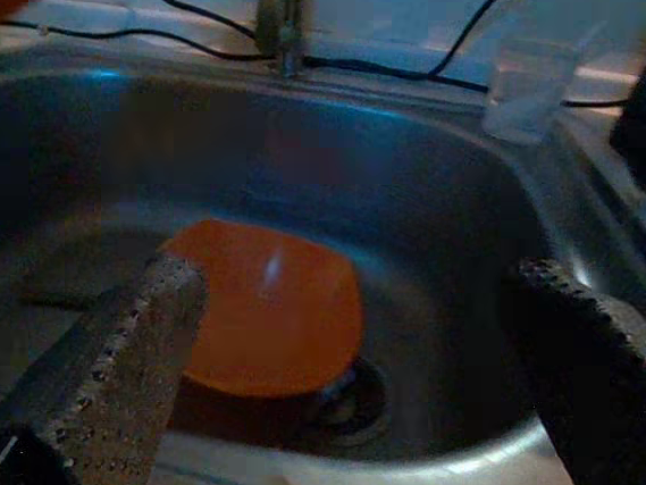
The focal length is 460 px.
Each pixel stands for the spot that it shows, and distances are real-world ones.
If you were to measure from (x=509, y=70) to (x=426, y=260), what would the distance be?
18.3cm

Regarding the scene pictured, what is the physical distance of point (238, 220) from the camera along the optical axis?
1.671 ft

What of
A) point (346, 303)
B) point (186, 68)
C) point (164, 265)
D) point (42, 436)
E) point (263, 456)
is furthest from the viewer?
point (186, 68)

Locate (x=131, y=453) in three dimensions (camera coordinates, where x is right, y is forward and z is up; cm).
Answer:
(-2.9, 6.8, -3.1)

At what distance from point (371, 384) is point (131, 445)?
0.355 m

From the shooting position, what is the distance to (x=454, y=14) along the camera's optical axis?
1.508 ft

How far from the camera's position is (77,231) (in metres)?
0.482

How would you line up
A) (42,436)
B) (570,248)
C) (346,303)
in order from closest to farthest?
(42,436), (570,248), (346,303)

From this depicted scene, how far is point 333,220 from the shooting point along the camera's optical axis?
1.601 ft

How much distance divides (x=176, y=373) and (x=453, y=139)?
369 mm

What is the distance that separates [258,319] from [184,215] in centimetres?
18.0

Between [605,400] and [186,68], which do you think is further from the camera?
[186,68]

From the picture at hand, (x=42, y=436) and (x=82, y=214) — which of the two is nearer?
(x=42, y=436)

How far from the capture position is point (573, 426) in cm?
7.8

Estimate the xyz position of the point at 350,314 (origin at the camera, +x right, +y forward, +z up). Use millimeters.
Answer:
(23, 394, -61)

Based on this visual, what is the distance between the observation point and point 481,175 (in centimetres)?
38.2

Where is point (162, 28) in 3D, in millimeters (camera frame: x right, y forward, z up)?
(-184, 514, 246)

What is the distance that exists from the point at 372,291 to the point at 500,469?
34.1 cm

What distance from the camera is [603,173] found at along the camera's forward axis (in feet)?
1.120

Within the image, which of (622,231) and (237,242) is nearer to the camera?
(622,231)

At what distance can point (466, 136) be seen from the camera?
39.9 cm

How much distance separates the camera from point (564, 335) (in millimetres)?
80

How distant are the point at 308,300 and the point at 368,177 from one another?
0.451ft
